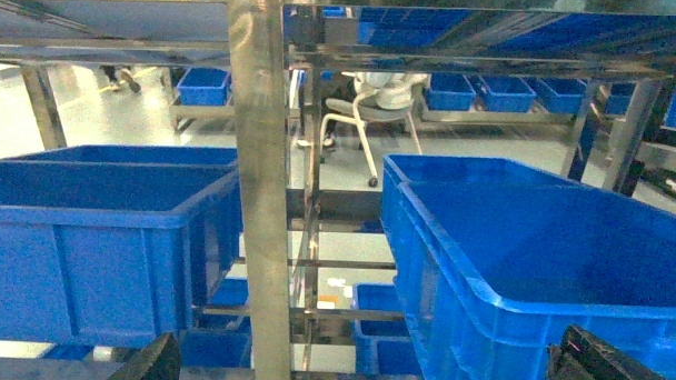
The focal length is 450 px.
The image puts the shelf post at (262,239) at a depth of 387 mm.
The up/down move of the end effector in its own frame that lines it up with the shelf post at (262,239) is 121 mm down.
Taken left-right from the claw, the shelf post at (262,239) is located 63 mm to the left.
